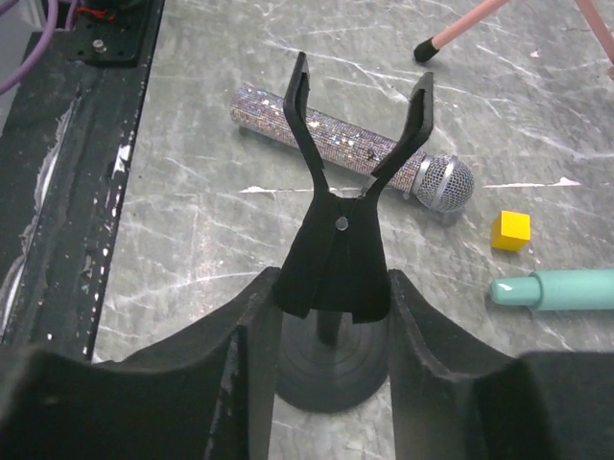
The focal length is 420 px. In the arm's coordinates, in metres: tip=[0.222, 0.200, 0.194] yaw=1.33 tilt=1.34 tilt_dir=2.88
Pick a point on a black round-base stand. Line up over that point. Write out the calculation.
Black round-base stand: at (333, 354)
Spot straight below the gripper: (334, 280)
Offset right in the picture ≈ 0.005 m
Offset up in the picture ≈ 0.006 m (measured in the arm's xy plane; from this camera angle, the point appears below the landing spot)
Picture right, in the arm's axes = (cos(yaw), sin(yaw)) = (cos(1.33), sin(1.33)) = (0.238, 0.971)
Picture up, in the arm's axes = (-sin(yaw), cos(yaw)) = (-0.971, 0.238)
Move = offset right · picture right + offset up · picture up = 0.005 · (0.238, 0.971) + 0.006 · (-0.971, 0.238) = (-0.005, 0.006) m
New position = tip + move = (0.222, 0.200) + (-0.005, 0.006) = (0.217, 0.206) m
Length of the move = √((-0.005)² + 0.006²) = 0.008 m
Lined up to begin with (within 0.02 m)? 0.008 < 0.02, so yes
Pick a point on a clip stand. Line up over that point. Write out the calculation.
Clip stand: at (333, 283)
Spot straight below the gripper: (334, 280)
Offset right in the picture ≈ -0.001 m
Offset up in the picture ≈ -0.009 m
Picture right, in the arm's axes = (cos(yaw), sin(yaw)) = (cos(1.33), sin(1.33)) = (0.238, 0.971)
Picture up, in the arm's axes = (-sin(yaw), cos(yaw)) = (-0.971, 0.238)
Move = offset right · picture right + offset up · picture up = -0.001 · (0.238, 0.971) + (-0.009) · (-0.971, 0.238) = (0.009, -0.003) m
New position = tip + move = (0.222, 0.200) + (0.009, -0.003) = (0.231, 0.197) m
Length of the move = √(0.009² + (-0.003)²) = 0.009 m
Lined up to begin with (within 0.02 m)? 0.009 < 0.02, so yes
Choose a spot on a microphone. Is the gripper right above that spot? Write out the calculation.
Microphone: at (435, 177)
Spot straight below the gripper: (334, 280)
Offset right in the picture ≈ 0.085 m
Offset up in the picture ≈ 0.143 m
Picture right, in the arm's axes = (cos(yaw), sin(yaw)) = (cos(1.33), sin(1.33)) = (0.238, 0.971)
Picture up, in the arm's axes = (-sin(yaw), cos(yaw)) = (-0.971, 0.238)
Move = offset right · picture right + offset up · picture up = 0.085 · (0.238, 0.971) + 0.143 · (-0.971, 0.238) = (-0.119, 0.117) m
New position = tip + move = (0.222, 0.200) + (-0.119, 0.117) = (0.103, 0.317) m
Length of the move = √((-0.119)² + 0.117²) = 0.167 m
Lined up (within 0.02 m)? 0.167 ≥ 0.02, so no
